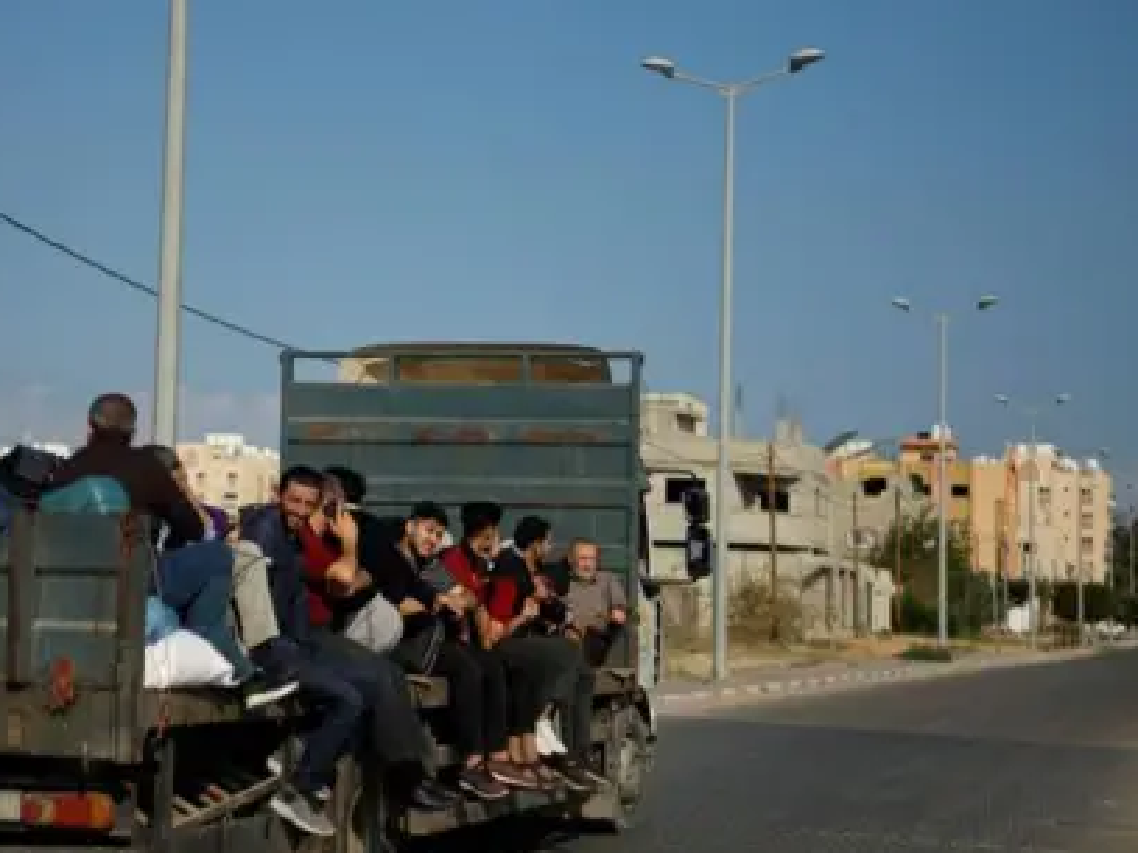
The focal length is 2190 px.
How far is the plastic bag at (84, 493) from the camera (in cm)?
821.9
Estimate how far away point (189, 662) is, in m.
8.031
